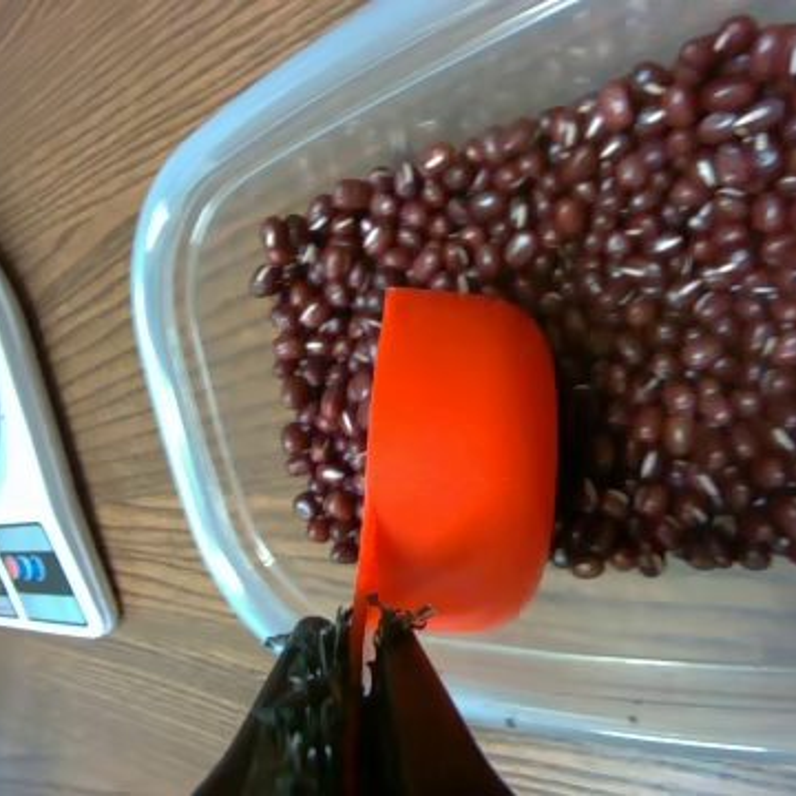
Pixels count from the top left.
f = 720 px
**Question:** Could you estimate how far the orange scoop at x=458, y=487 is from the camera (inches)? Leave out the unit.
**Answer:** 4.4

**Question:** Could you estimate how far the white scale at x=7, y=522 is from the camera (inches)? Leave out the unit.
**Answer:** 13.7

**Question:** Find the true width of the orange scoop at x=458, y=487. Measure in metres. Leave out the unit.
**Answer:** 0.031

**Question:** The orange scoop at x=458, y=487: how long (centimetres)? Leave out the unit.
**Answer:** 5.7

